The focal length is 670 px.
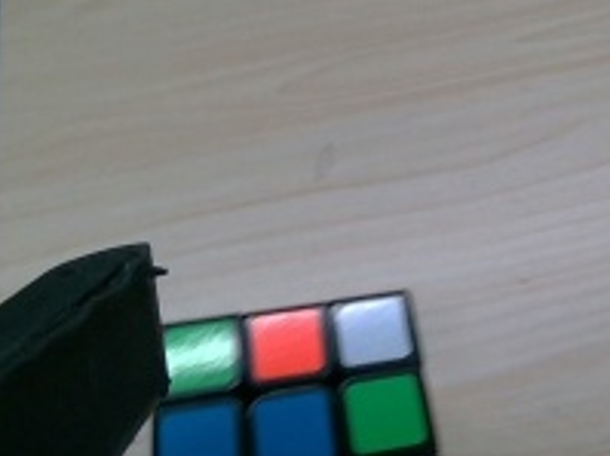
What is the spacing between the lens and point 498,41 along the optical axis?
0.270m

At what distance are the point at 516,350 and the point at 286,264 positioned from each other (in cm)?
7.9

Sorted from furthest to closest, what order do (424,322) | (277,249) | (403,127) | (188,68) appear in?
(188,68)
(403,127)
(277,249)
(424,322)

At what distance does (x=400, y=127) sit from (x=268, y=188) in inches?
2.15

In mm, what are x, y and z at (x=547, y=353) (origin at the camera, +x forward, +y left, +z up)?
(194, -74, -39)

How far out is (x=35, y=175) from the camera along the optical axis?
257 millimetres

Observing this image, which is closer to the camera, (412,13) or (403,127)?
(403,127)

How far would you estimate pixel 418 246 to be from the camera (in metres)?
0.221

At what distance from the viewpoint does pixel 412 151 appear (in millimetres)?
243

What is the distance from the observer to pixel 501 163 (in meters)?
0.236

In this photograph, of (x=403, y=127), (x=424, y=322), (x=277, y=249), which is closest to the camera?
(x=424, y=322)

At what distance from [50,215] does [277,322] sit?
12.8 centimetres

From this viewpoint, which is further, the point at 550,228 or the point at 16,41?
the point at 16,41

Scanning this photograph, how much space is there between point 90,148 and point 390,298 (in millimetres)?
154

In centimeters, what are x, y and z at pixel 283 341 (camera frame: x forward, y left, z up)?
(14.6, 0.4, -2.4)

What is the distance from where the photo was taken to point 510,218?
0.222 metres

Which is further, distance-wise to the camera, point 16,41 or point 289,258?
point 16,41

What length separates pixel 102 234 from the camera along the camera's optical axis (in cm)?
23.9

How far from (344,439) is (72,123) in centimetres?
18.3

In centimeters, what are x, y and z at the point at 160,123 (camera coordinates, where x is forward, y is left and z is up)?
(26.4, 5.2, 3.9)

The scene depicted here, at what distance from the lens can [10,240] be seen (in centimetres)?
24.3

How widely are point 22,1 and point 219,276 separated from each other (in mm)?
169

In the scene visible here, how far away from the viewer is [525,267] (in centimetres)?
21.1
